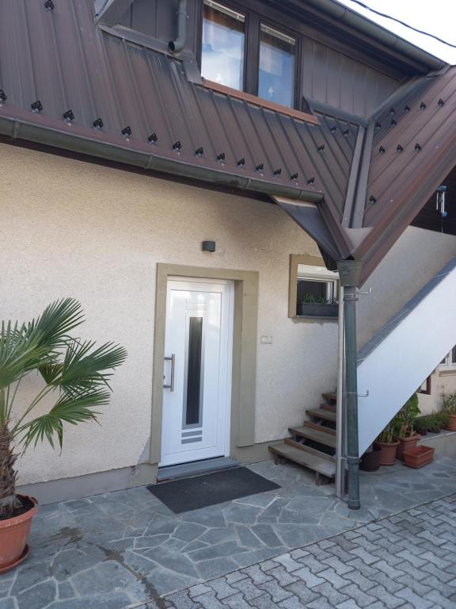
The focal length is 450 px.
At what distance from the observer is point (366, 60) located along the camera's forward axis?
7.71 meters

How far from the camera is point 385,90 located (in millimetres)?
8031

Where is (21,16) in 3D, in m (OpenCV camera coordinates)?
(-2.01, -2.81, 4.38)

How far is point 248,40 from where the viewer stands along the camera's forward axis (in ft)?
21.1

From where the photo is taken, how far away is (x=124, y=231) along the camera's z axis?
5.25 metres

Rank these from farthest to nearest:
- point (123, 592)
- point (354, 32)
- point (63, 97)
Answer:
point (354, 32), point (63, 97), point (123, 592)

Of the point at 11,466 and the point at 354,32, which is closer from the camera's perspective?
the point at 11,466

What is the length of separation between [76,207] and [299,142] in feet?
9.90

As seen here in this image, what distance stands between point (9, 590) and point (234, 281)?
4.28 metres

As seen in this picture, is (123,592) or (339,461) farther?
(339,461)

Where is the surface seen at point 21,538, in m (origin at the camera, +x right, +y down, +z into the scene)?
(-1.68, 1.91, 3.65)

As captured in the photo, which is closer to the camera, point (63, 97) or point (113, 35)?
point (63, 97)

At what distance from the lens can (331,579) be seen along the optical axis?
3.66m

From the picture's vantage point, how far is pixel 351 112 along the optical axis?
24.6ft

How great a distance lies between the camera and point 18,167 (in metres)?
4.59

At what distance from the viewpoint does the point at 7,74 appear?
3.90 meters

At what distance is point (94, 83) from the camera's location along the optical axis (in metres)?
4.46

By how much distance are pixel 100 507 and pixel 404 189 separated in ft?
16.2

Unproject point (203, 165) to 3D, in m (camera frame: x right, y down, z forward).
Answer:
(-0.25, -1.41, 4.55)

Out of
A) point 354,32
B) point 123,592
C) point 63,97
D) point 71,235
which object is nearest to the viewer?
point 123,592

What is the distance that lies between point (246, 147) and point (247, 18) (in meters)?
2.60

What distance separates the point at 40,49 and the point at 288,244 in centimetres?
395

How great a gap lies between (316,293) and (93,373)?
4379mm
